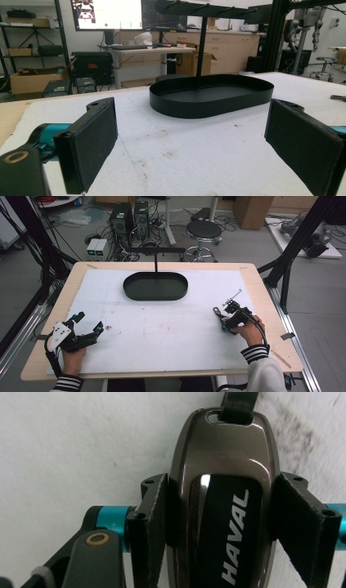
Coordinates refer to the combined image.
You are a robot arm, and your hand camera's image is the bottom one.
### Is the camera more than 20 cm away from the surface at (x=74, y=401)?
No

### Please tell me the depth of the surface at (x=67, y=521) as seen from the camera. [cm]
About 12.4 cm

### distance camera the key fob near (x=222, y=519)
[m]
About 0.082 m

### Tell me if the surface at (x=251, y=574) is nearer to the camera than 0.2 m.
Yes

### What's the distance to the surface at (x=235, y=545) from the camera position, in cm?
About 8.3 cm

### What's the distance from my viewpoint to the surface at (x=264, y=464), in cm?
About 7.9 cm

